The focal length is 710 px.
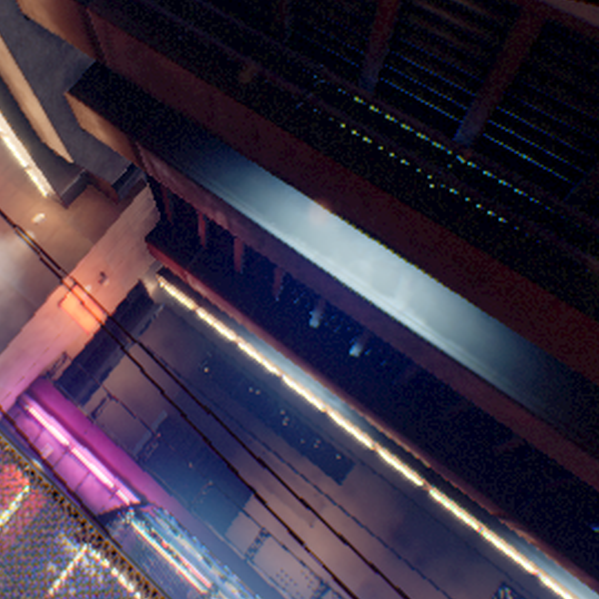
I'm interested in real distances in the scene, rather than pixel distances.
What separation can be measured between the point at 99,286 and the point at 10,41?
1409 cm

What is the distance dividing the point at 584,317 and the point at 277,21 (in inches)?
251

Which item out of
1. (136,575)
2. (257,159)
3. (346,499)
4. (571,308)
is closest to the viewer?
(136,575)

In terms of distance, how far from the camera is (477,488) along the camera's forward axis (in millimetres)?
26915

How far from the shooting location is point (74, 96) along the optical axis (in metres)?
17.8

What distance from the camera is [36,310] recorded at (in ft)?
79.0

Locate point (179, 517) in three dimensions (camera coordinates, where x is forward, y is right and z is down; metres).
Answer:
(26.81, -4.53, 7.62)

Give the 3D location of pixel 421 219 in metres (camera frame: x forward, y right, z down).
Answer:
(11.65, 1.80, -1.33)

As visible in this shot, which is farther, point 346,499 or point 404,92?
point 346,499

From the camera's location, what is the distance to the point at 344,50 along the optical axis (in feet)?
38.7

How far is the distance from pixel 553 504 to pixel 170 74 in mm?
20461

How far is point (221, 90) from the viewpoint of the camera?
12.0 metres

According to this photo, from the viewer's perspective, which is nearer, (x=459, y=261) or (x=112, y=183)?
(x=459, y=261)

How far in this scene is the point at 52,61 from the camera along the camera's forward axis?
16420 mm

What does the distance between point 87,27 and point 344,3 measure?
17.9ft

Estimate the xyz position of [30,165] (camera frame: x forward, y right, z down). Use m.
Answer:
(22.25, -8.99, -4.43)

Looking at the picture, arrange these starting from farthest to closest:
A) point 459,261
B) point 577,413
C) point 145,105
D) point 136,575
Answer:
1. point 145,105
2. point 577,413
3. point 459,261
4. point 136,575

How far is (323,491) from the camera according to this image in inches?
1869

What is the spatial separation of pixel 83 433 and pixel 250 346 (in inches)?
355

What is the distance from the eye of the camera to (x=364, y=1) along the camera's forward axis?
10.4m

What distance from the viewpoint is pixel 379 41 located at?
10.6 metres

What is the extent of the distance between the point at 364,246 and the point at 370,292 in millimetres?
1104
